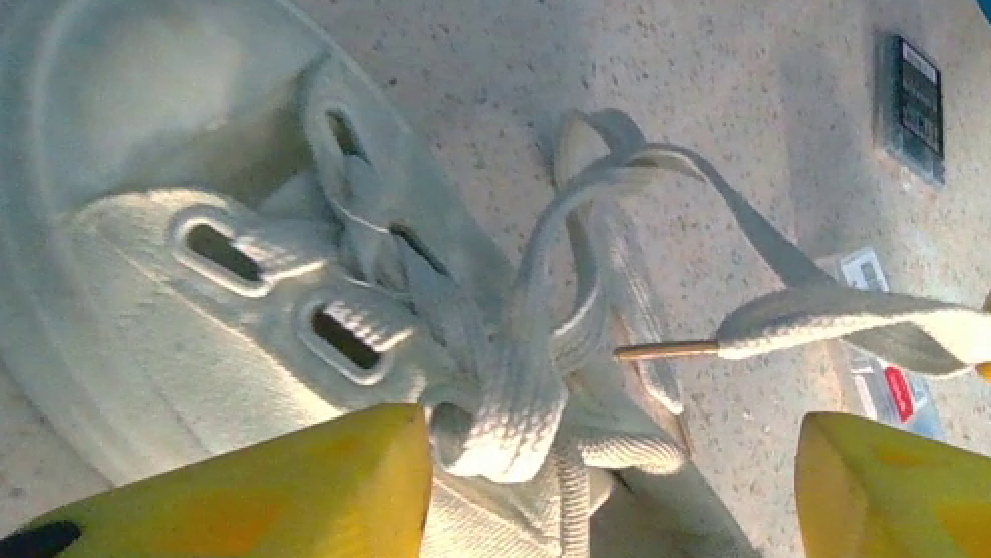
Along the approach direction, how far is the white canvas sneaker located at x=221, y=255 past the fingertips?
6.4 centimeters.
Relative to my fingertips, how far to the side is the white canvas sneaker located at x=221, y=255?
Left: 8.0 centimeters.
